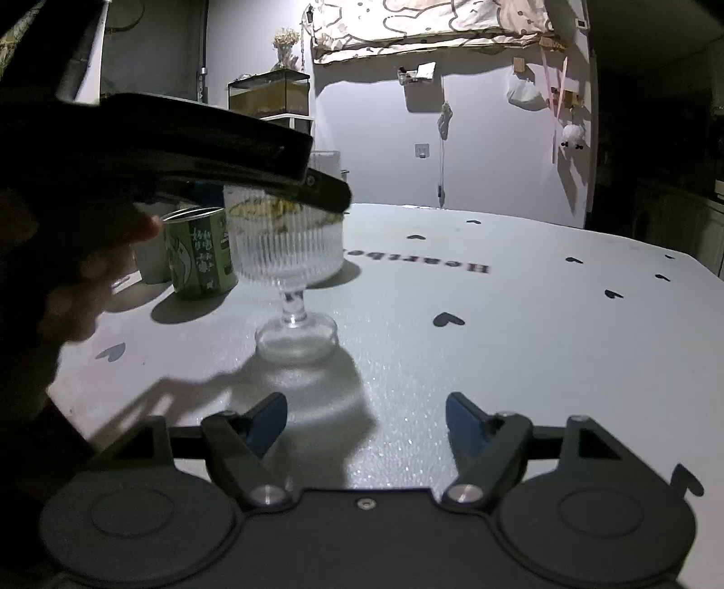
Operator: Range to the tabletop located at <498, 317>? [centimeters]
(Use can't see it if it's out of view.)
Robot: 25.3
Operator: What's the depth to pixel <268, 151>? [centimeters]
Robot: 9.5
